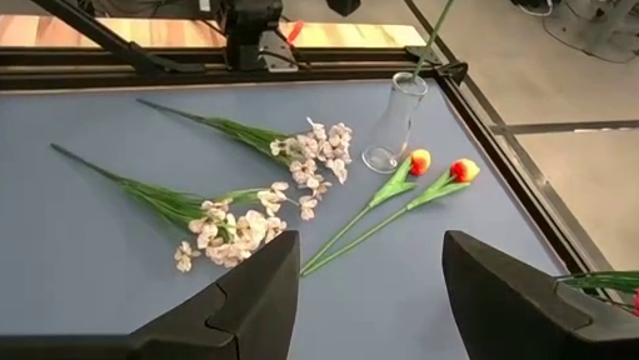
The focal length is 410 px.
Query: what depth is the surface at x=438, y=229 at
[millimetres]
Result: 549
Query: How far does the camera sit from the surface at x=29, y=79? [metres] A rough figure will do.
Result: 0.57
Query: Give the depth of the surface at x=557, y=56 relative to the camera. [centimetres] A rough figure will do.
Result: 285
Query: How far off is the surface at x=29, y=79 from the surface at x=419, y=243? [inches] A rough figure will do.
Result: 23
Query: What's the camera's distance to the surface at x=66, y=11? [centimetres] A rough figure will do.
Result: 52
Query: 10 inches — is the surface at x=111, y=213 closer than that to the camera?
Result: nope
